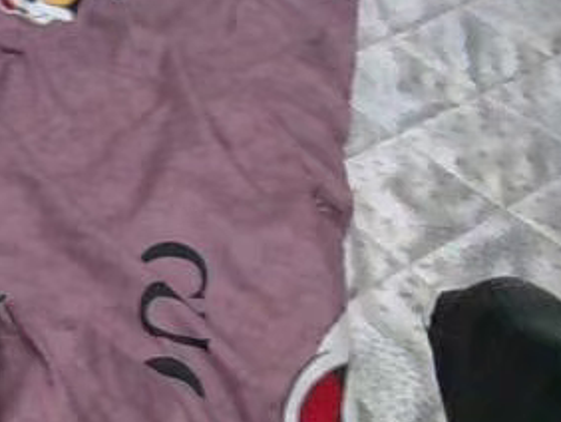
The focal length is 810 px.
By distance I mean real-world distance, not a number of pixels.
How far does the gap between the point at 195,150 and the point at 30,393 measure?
229 millimetres

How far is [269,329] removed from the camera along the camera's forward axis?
1.429 feet

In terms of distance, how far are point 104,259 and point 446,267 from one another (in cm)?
22.2

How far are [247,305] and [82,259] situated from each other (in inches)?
3.78

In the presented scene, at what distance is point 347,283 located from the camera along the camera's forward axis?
0.52 m

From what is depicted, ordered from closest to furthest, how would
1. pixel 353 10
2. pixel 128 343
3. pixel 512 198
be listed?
pixel 128 343
pixel 512 198
pixel 353 10

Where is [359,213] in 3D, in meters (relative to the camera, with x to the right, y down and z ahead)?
(0.050, 0.003, 0.561)

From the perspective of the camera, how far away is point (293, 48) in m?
0.65

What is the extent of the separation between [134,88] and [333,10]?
21.1cm

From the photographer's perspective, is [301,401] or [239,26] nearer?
[301,401]

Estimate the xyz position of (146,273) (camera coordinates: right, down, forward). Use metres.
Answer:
(-0.074, 0.035, 0.445)

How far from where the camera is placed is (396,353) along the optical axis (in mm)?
485

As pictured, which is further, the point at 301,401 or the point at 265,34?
the point at 265,34

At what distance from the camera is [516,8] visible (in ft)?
2.56

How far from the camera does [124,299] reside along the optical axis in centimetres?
43.0

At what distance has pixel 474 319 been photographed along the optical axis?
3.82 inches

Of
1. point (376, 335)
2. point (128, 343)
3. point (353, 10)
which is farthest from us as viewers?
point (353, 10)

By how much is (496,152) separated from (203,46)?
0.23 metres

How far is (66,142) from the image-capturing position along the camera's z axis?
1.731 feet

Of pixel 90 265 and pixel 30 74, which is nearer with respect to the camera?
pixel 90 265

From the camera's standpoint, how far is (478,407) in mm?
95

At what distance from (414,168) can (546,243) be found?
0.10 meters

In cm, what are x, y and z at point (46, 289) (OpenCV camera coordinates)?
(-12.8, 4.3, 43.1)
